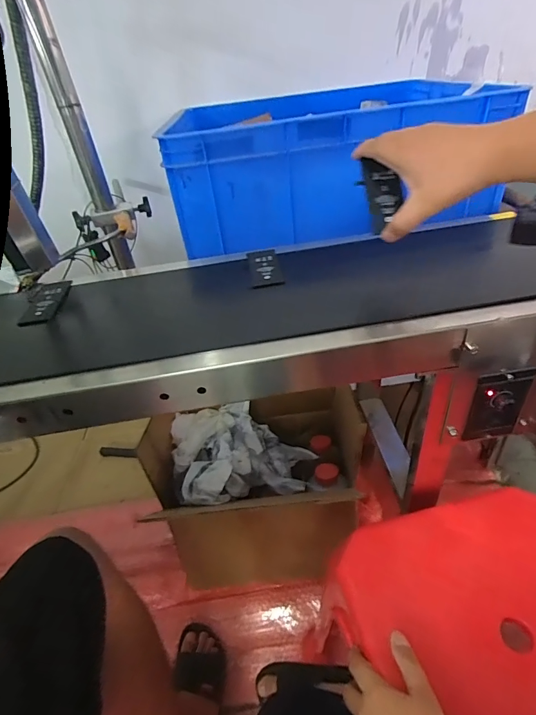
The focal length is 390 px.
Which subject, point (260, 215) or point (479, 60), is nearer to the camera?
point (260, 215)

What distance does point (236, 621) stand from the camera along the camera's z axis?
2.827ft

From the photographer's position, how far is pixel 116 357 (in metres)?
0.573

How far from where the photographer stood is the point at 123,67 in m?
0.913

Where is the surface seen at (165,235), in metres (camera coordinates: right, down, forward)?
(-0.300, -0.357, 1.134)

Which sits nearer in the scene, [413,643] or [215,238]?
[413,643]

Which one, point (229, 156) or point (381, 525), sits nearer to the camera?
point (381, 525)

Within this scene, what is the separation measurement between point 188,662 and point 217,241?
825 millimetres

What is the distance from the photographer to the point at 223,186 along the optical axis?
0.637 metres

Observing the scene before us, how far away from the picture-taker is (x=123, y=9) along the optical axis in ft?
2.704

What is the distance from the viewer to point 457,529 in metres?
0.488

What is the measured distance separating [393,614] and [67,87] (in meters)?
0.870

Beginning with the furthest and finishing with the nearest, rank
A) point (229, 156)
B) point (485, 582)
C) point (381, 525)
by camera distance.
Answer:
point (229, 156) > point (381, 525) > point (485, 582)

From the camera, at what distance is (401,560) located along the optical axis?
46.5 centimetres

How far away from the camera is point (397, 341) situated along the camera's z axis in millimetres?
359

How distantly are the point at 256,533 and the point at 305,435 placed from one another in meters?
0.241

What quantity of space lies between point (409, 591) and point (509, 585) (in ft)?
0.366

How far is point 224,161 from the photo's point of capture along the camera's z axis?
1.996 ft

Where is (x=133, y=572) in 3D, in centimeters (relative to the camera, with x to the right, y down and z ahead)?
(-33.5, 53.5, 96.4)

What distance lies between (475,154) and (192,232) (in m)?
0.474

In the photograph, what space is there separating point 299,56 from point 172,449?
1078 millimetres

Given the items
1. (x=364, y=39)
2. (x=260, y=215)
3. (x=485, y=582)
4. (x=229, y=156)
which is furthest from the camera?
(x=364, y=39)

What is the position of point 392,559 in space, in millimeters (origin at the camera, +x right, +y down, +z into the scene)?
(150, 243, 466)
